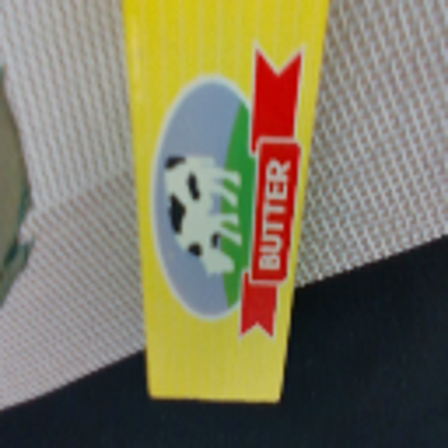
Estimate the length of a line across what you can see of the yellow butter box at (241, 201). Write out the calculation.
Actual size ≈ 3.7 cm
Edges: (138, 201), (302, 201)
Apparent size = 302 − 138 = 164 px
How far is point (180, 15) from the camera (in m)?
0.079
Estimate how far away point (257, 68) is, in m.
0.084
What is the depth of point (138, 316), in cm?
14.3
